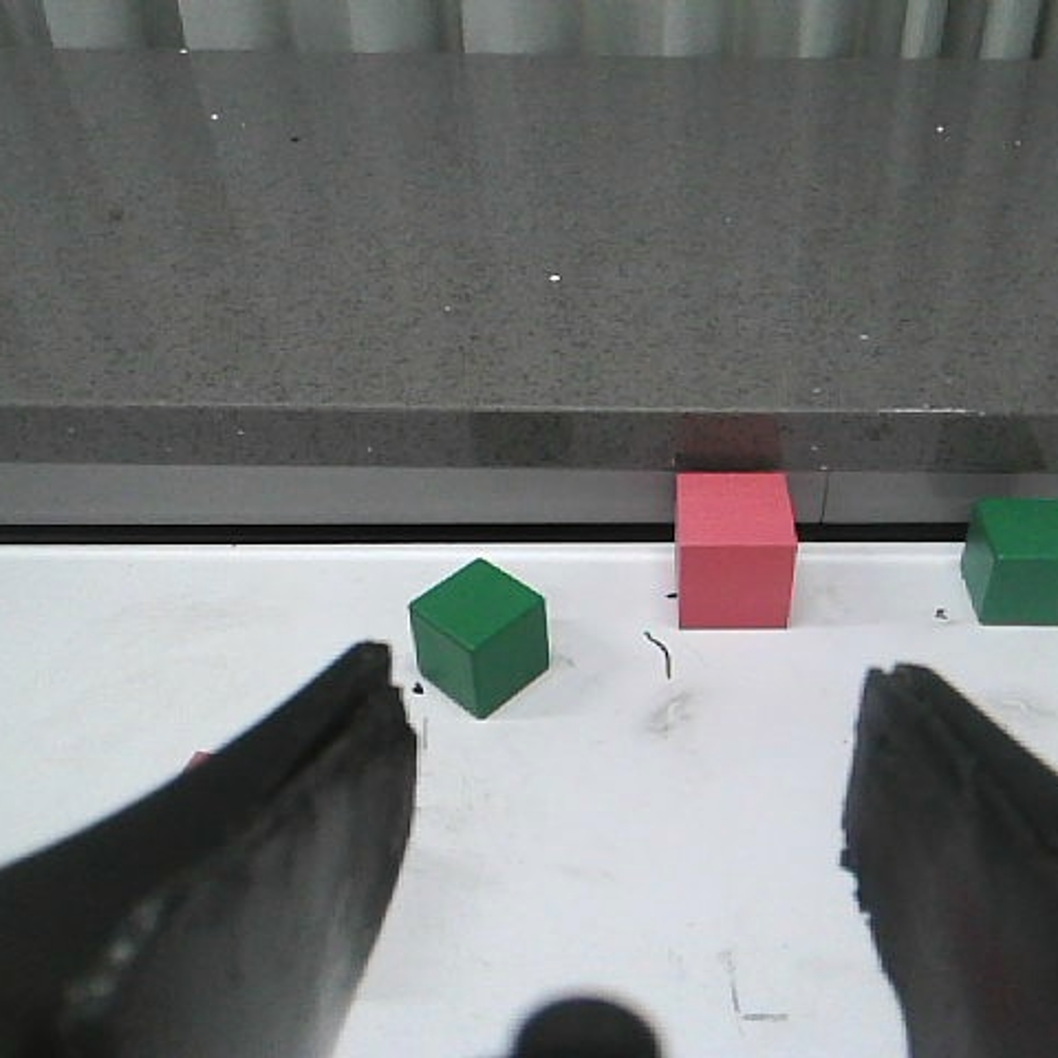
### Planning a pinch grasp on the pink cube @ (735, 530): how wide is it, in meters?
That'd be about 0.059 m.

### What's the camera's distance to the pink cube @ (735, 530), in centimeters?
54.6 cm from the camera.

